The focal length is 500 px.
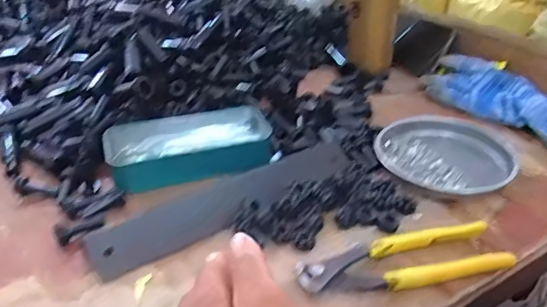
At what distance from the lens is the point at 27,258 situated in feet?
1.248

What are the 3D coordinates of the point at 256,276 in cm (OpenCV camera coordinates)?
(-0.7, 5.2, 20.8)

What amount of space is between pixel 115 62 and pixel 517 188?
446 mm

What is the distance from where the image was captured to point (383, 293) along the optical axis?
1.192 feet

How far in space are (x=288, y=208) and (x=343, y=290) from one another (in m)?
0.086

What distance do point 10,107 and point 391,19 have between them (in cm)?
46.3

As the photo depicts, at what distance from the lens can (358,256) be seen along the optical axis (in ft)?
1.258

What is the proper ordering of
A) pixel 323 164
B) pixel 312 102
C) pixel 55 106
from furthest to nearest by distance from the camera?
1. pixel 312 102
2. pixel 55 106
3. pixel 323 164

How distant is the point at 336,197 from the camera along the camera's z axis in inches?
17.08

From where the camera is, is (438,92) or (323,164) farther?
(438,92)

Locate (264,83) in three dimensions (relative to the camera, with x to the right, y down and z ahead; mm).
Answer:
(-11, -87, 622)

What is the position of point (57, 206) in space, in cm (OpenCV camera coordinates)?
(-18.6, 4.6, 42.8)

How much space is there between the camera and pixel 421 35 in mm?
685

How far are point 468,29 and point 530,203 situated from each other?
28.5cm

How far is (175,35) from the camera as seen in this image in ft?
2.055

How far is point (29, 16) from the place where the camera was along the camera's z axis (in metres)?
0.777

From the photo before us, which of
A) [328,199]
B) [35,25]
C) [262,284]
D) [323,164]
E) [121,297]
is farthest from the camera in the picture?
[35,25]

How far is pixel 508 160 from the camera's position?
1.621 feet

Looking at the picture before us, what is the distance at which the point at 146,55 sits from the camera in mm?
583

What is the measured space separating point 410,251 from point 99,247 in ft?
0.807

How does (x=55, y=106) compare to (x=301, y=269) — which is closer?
(x=301, y=269)

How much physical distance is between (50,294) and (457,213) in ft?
1.131

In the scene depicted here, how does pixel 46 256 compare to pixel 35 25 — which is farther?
pixel 35 25
